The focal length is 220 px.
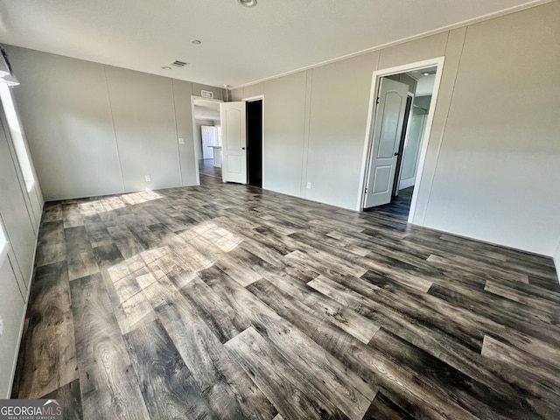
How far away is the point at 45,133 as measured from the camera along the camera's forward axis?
385 centimetres

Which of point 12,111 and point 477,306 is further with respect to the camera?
point 12,111

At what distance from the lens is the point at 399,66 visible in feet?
10.4

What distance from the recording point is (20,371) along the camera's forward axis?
1136 mm

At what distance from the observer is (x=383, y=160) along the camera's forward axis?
4043 millimetres

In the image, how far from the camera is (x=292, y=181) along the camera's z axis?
16.5ft

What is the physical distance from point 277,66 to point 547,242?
4711 mm

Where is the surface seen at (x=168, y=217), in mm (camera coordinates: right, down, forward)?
(-1776, 118, 3490)

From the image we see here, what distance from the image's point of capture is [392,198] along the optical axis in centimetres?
506

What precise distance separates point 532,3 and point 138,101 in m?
6.06

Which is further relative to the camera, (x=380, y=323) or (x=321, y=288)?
(x=321, y=288)

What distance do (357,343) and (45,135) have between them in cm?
565

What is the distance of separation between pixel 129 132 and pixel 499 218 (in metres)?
6.48

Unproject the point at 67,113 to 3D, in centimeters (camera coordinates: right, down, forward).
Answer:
(-386, -176, 399)

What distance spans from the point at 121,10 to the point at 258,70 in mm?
2489

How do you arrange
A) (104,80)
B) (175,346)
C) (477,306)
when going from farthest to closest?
(104,80), (477,306), (175,346)

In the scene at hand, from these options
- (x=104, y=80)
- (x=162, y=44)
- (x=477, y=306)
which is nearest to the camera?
(x=477, y=306)

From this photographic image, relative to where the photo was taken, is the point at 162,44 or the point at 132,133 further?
the point at 132,133

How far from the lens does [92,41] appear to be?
3227mm

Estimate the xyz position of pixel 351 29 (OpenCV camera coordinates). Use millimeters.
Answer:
(896, -2269, 2754)

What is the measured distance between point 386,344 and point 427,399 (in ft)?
1.03

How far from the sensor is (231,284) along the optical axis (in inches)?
74.7

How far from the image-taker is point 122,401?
102 centimetres
